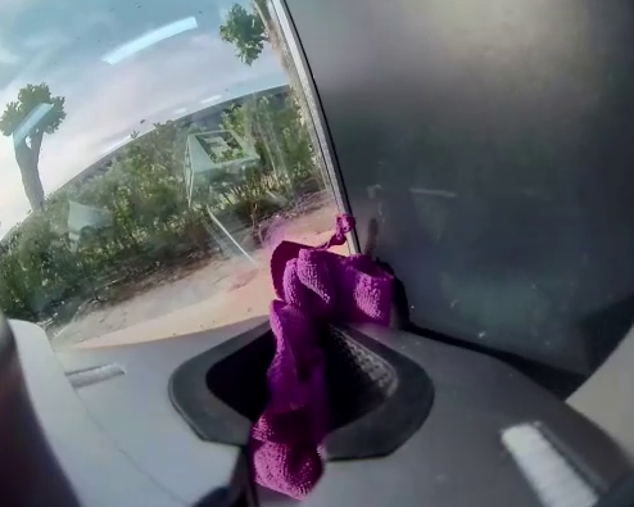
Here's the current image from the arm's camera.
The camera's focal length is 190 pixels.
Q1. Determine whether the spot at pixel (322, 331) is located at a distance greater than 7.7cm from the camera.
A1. Yes

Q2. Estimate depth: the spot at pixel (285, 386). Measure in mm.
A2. It's about 79mm away.

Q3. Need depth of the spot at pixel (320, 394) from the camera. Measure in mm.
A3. Approximately 86mm.

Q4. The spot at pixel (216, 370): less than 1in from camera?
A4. No

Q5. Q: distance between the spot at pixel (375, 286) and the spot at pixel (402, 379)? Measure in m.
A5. Around 0.054m, point to point.

